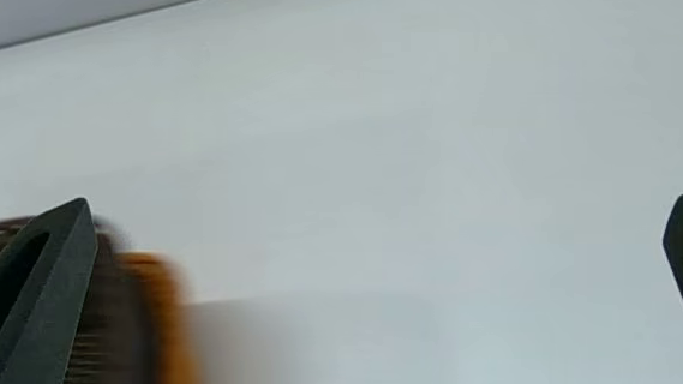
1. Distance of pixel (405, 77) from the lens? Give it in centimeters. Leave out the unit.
59.1
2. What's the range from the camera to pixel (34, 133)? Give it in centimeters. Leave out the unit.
66.3
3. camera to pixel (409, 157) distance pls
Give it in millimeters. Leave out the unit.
558
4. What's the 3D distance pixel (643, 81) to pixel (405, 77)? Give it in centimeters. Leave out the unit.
16.5
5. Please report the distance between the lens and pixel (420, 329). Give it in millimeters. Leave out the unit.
498
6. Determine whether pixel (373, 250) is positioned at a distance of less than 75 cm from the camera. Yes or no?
Yes.
